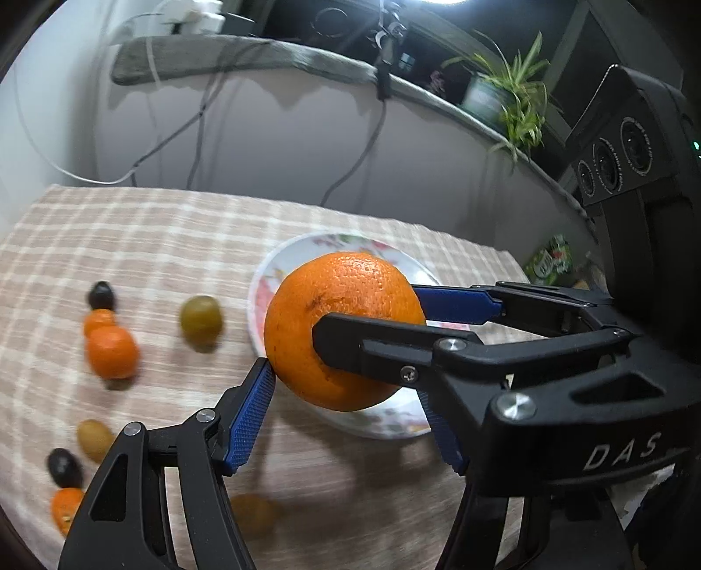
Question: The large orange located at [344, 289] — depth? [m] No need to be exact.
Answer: Looks like 0.10 meters.

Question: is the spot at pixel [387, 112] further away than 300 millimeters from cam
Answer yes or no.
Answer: yes

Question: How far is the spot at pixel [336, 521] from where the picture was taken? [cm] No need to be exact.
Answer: About 11 centimeters.

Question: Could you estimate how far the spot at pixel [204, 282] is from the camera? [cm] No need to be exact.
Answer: The camera is 19 centimeters from the spot at pixel [204, 282].

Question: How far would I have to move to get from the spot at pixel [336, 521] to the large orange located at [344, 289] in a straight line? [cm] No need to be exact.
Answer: Around 13 centimeters, point to point.

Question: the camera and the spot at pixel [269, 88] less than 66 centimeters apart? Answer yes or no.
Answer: yes

